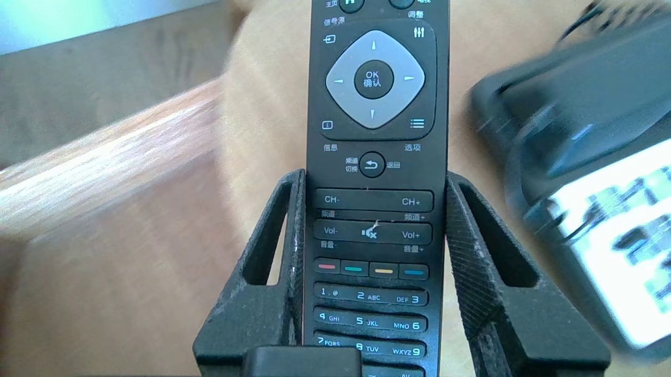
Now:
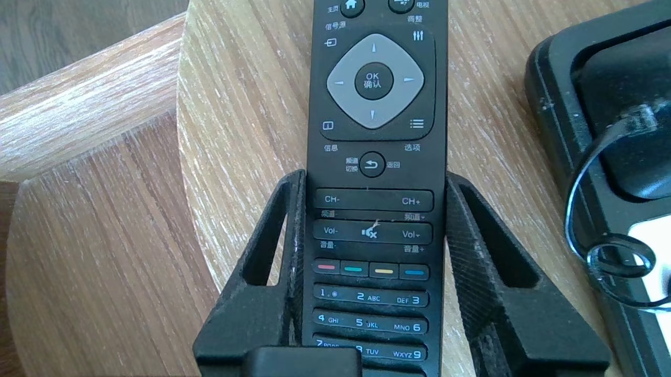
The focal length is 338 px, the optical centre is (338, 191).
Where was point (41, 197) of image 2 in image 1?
[50, 253]
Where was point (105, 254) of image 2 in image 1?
[113, 302]
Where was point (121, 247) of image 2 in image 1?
[130, 293]
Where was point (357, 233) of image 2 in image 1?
moved
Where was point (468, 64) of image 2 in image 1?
hidden
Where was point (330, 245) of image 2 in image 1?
moved
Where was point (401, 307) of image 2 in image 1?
moved
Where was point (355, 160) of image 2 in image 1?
moved
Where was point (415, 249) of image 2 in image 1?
moved
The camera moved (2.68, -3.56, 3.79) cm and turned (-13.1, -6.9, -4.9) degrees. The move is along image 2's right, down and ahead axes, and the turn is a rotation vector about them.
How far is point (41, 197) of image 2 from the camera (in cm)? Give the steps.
Match in image 1: (50, 253)
Lens distortion: small
With the camera's turn undone = (50, 253) rotated by (13.1, 6.9, 4.9) degrees = (115, 152)
Disparity in x = 115 - 41 = 74 px
Pixels from centre = 115 - 338 = -223 px
Depth = (focal length · move right - pixels from centre · move ahead) / disparity = (338 · 2.68 - (-223) · 3.79) / 74 = (905.84 - (-845.17)) / 74 = 1751.01 / 74 = 23.7 cm
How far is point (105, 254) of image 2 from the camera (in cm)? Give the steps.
Match in image 1: (113, 302)
Lens distortion: small
With the camera's turn undone = (113, 302) rotated by (13.1, 6.9, 4.9) degrees = (170, 201)
Disparity in x = 170 - 105 = 65 px
Pixels from centre = 170 - 338 = -168 px
Depth = (focal length · move right - pixels from centre · move ahead) / disparity = (338 · 2.68 - (-168) · 3.79) / 65 = (905.84 - (-636.72)) / 65 = 1542.56 / 65 = 23.7 cm
